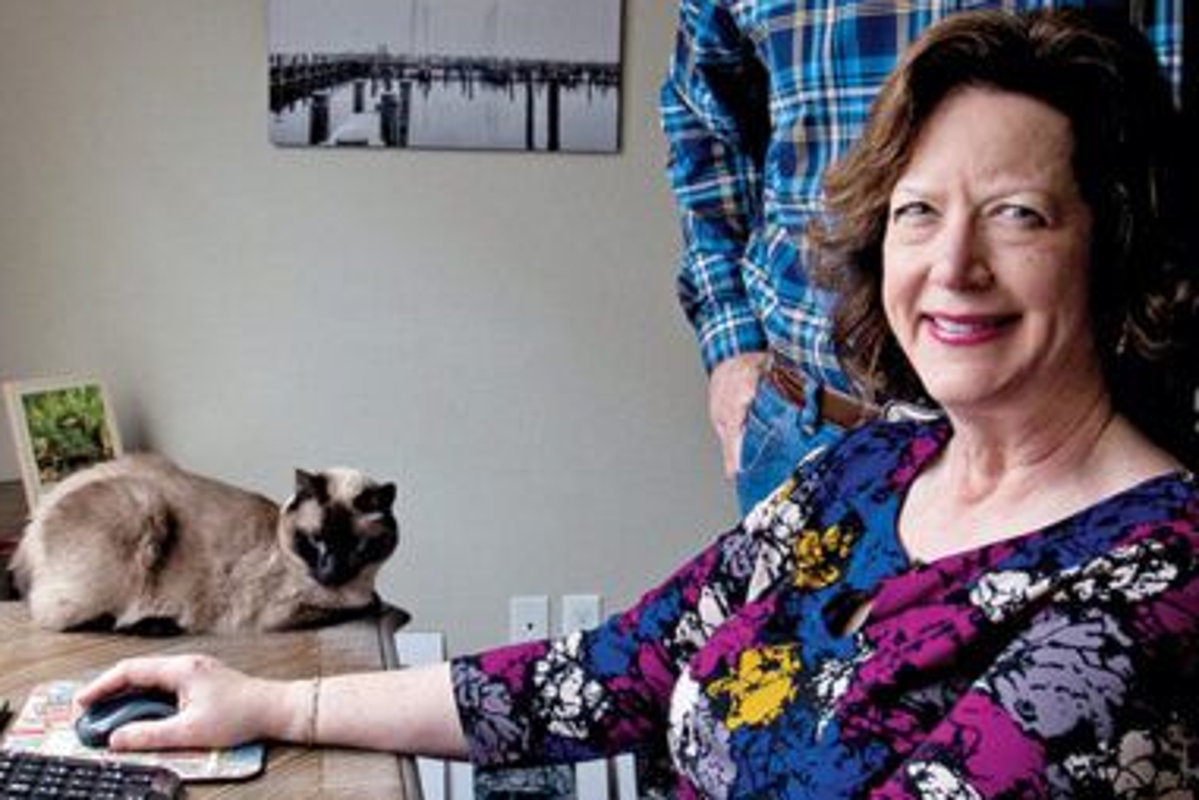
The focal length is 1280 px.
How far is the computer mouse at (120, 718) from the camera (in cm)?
112.8
